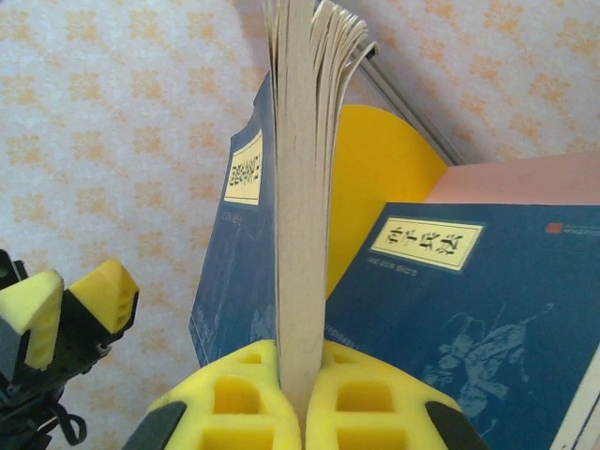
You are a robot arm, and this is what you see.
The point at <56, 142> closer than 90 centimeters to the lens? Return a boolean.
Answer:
True
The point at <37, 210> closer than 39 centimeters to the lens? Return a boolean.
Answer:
False
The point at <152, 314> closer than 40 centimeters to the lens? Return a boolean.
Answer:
False
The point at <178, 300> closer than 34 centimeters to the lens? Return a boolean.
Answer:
False
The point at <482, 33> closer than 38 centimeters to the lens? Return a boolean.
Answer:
False
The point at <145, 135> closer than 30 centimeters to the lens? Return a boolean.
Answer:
False
